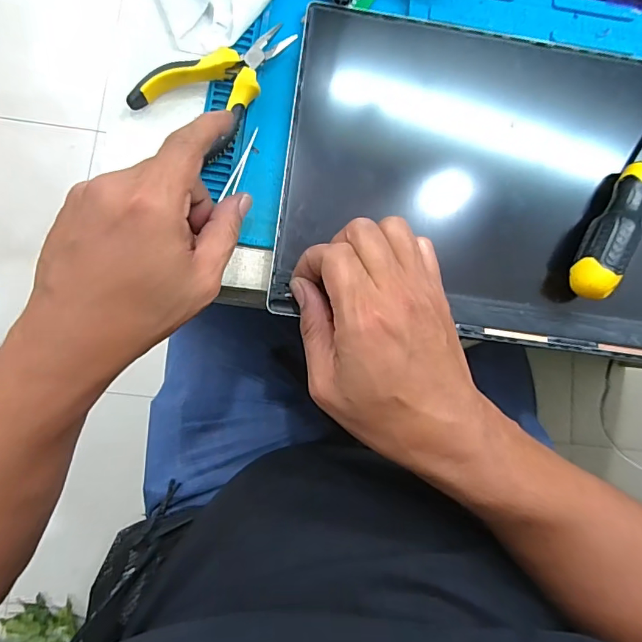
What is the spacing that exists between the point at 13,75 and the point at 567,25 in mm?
1360

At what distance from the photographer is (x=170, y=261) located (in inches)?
8.20

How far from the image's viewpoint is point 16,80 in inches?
42.93

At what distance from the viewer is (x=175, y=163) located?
0.677ft

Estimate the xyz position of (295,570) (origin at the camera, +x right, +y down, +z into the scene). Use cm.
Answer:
(-1.7, 14.0, 26.8)

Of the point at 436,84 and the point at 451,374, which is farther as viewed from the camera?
the point at 436,84

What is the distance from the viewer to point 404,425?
0.241 m

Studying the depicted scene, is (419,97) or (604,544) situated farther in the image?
(419,97)

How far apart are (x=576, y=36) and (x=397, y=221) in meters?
0.227

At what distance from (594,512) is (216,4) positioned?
1.330ft

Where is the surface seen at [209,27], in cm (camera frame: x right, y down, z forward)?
(-8.1, -21.4, 29.4)

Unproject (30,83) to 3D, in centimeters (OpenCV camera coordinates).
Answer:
(-82.3, -67.4, 111.1)

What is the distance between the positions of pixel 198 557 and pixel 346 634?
0.361 ft

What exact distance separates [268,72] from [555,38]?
21.9cm

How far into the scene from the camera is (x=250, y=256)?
0.983 ft

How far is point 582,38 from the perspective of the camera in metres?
0.332

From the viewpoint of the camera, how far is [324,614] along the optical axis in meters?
0.248

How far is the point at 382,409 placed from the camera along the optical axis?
0.781ft

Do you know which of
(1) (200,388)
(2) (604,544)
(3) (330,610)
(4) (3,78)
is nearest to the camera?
(3) (330,610)

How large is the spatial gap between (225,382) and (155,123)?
0.894ft

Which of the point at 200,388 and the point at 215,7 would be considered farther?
the point at 200,388

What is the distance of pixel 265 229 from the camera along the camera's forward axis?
0.976 feet

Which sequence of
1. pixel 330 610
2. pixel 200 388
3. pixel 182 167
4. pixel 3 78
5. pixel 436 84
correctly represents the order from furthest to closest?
1. pixel 3 78
2. pixel 436 84
3. pixel 200 388
4. pixel 330 610
5. pixel 182 167
